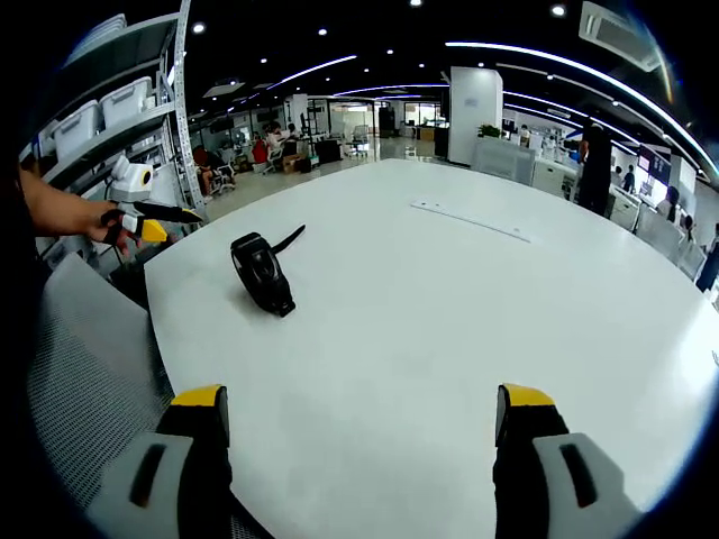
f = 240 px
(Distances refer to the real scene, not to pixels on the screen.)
The point at <299, 445> and the point at <453, 142> are 581.9 centimetres apart.
In this image, the depth of the tape measure located at <261, 273> is roughly 26.2 centimetres.
Measured point to point, the tape measure located at <261, 273> and the point at <442, 407> are 23.9 centimetres apart.
The depth at the point at <480, 426> is 15.9 centimetres.
Of the point at <461, 204> and the point at <453, 142>, the more distant from the viewpoint is the point at <453, 142>.
Behind the point at <442, 407>, at a greater camera distance, sits the point at <209, 325>, by 9.0 centimetres.
The estimated depth of the point at <214, 122> from the camera is 430.8 centimetres.
The depth at the point at <299, 445> is 15.8 centimetres.
